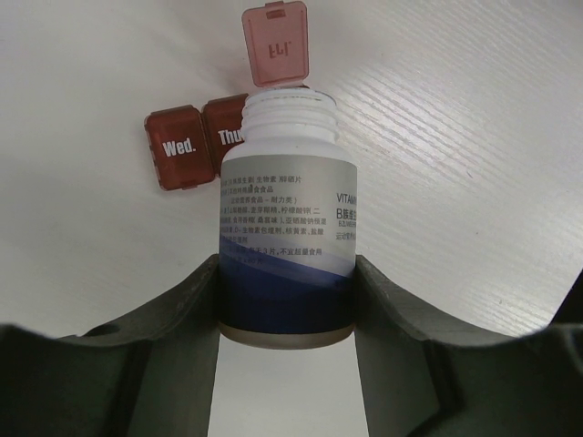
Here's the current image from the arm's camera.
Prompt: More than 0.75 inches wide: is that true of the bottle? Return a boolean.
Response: True

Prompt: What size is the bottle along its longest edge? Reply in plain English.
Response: It comes to about 3 inches.

